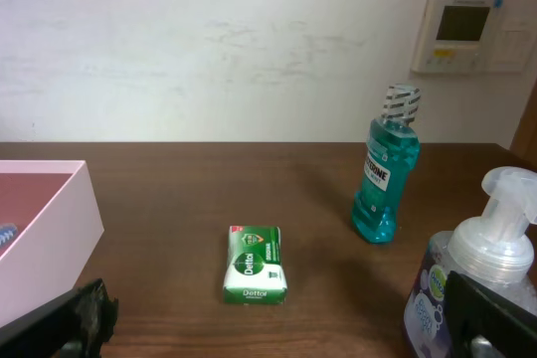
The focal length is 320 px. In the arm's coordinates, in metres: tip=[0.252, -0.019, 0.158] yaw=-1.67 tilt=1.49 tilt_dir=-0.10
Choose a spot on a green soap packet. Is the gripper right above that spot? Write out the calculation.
Green soap packet: at (254, 284)
Where the gripper would land: below the picture
Offset right in the picture ≈ -0.004 m
Offset up in the picture ≈ 0.138 m
Picture right, in the arm's axes = (cos(yaw), sin(yaw)) = (cos(-1.67), sin(-1.67)) = (-0.099, -0.995)
Picture up, in the arm's axes = (-sin(yaw), cos(yaw)) = (0.995, -0.099)
Move = offset right × picture right + offset up × picture up = -0.004 × (-0.099, -0.995) + 0.138 × (0.995, -0.099) = (0.138, -0.010) m
Goal = tip + move = (0.252, -0.019) + (0.138, -0.010) = (0.390, -0.029) m
Distance to move = √(0.138² + (-0.010)²) = 0.138 m
Lined up (within 0.02 m)? 0.138 ≥ 0.02, so no
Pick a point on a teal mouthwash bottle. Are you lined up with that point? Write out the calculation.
Teal mouthwash bottle: at (393, 142)
Where the gripper would land: below the picture
Offset right in the picture ≈ 0.132 m
Offset up in the picture ≈ 0.239 m
Picture right, in the arm's axes = (cos(yaw), sin(yaw)) = (cos(-1.67), sin(-1.67)) = (-0.099, -0.995)
Picture up, in the arm's axes = (-sin(yaw), cos(yaw)) = (0.995, -0.099)
Move = offset right × picture right + offset up × picture up = 0.132 × (-0.099, -0.995) + 0.239 × (0.995, -0.099) = (0.225, -0.155) m
Goal = tip + move = (0.252, -0.019) + (0.225, -0.155) = (0.477, -0.174) m
Distance to move = √(0.225² + (-0.155)²) = 0.273 m
Lined up (within 0.02 m)? 0.273 ≥ 0.02, so no
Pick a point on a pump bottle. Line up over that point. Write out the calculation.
Pump bottle: at (483, 250)
Where the gripper would land: below the picture
Offset right in the picture ≈ 0.134 m
Offset up in the picture ≈ 0.083 m
Picture right, in the arm's axes = (cos(yaw), sin(yaw)) = (cos(-1.67), sin(-1.67)) = (-0.099, -0.995)
Picture up, in the arm's axes = (-sin(yaw), cos(yaw)) = (0.995, -0.099)
Move = offset right × picture right + offset up × picture up = 0.134 × (-0.099, -0.995) + 0.083 × (0.995, -0.099) = (0.069, -0.142) m
Goal = tip + move = (0.252, -0.019) + (0.069, -0.142) = (0.321, -0.161) m
Distance to move = √(0.069² + (-0.142)²) = 0.158 m
Already lined up (within 0.02 m)? 0.158 ≥ 0.02, so no
